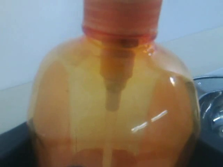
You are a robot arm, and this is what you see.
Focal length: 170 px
- Between pixel <197, 21> and pixel <8, 60>, which is at greater depth? Return JSON.
- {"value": "pixel <197, 21>"}
- Please report the distance between the lens and pixel <33, 68>. In mm, please. Return JSON.
- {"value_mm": 484}
- Guess how far pixel <29, 48> is from the lens. In mm, please. Return JSON.
- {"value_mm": 459}
- Compute the norm of the vector from pixel <29, 48> to pixel <8, 60>. In mm, please. Return JSON.
- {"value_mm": 61}
- How far is pixel <51, 33> from where the picture was taken (mm)? Return JSON.
- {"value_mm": 466}
- how far away is pixel <35, 65> from the camera in this shot
In mm, please. Return JSON.
- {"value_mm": 483}
